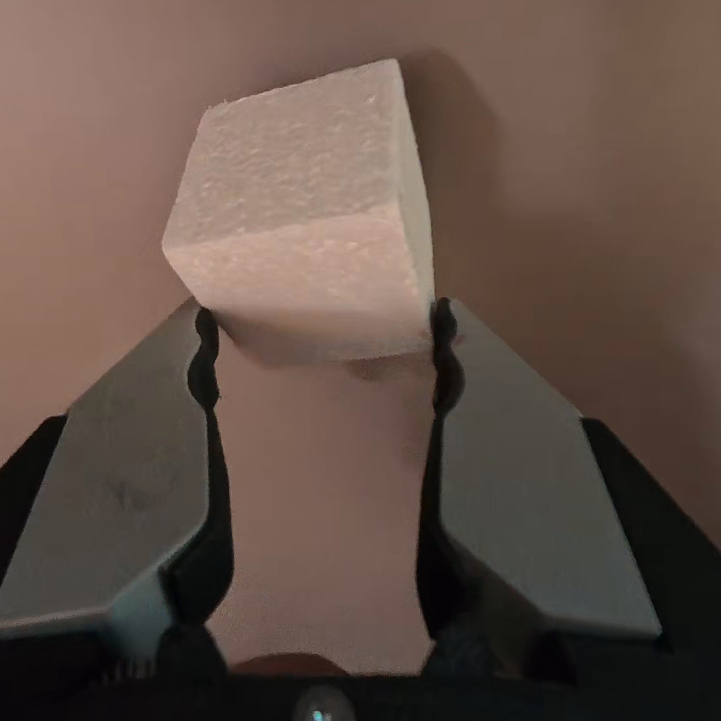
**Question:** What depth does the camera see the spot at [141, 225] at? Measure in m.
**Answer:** 0.165 m

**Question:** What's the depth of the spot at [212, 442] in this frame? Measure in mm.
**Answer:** 86 mm

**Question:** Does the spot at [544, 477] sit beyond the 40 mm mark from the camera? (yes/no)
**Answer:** Yes

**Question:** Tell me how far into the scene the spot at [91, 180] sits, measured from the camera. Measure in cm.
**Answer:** 15.6 cm

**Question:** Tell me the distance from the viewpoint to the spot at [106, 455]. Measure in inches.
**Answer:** 3.2 in

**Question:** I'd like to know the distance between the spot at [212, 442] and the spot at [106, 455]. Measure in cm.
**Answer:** 1.6 cm

